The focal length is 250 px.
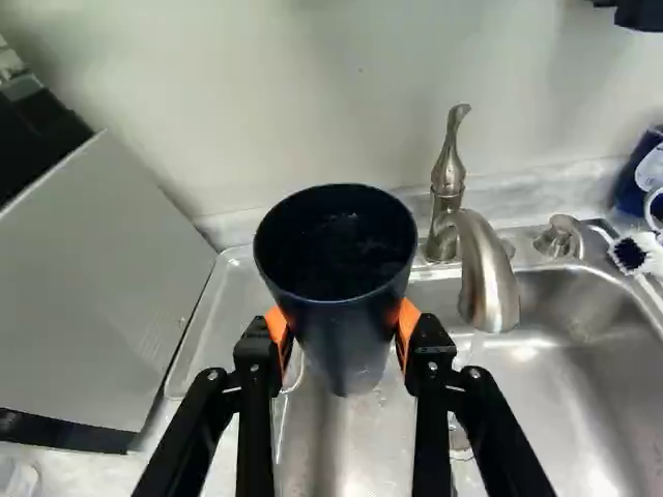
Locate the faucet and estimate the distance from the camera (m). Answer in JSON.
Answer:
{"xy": [488, 274], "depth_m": 0.220}

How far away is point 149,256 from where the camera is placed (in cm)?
40.5

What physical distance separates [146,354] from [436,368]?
444 mm

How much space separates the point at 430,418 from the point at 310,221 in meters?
0.117

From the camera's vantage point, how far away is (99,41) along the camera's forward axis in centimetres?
32.5

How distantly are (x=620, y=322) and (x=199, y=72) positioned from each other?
2.444 feet

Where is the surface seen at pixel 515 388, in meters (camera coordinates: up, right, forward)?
(-0.253, 0.337, 0.476)

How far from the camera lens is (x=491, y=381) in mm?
115

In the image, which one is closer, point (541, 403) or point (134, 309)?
point (134, 309)

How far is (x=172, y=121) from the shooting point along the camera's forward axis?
41.1 centimetres

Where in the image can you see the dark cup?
(348, 348)

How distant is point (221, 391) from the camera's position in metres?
0.115

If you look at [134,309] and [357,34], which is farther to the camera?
[134,309]

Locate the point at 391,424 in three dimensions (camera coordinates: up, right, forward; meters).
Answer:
(-0.328, 0.098, 0.489)

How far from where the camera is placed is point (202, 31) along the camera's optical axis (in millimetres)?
318

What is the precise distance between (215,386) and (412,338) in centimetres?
10.4

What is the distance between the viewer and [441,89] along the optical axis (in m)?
0.362

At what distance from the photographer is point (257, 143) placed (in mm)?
435
